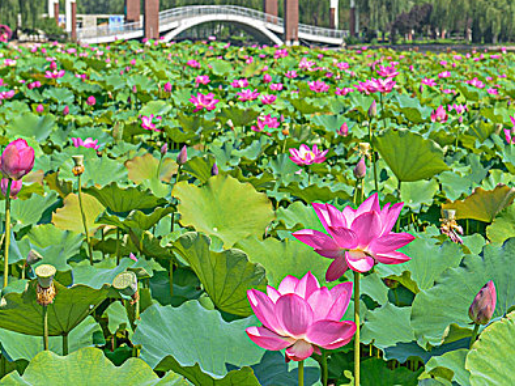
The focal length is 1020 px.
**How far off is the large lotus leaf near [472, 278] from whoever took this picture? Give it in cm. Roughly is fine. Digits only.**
238

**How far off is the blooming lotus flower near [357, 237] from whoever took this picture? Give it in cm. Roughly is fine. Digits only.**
232

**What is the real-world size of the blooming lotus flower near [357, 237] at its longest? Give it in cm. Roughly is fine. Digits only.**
26

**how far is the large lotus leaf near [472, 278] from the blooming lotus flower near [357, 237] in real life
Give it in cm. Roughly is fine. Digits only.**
29

